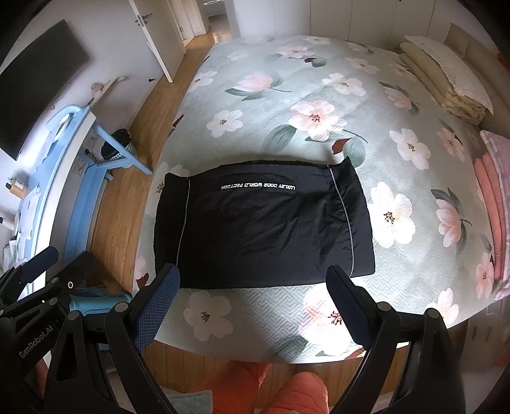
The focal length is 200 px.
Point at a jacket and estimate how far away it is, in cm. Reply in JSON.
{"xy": [261, 223], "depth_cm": 41.7}
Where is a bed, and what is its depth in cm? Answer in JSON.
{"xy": [319, 96], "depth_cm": 66.6}
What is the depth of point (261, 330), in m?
0.421
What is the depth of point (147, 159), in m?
1.396
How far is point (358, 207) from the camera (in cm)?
41.1
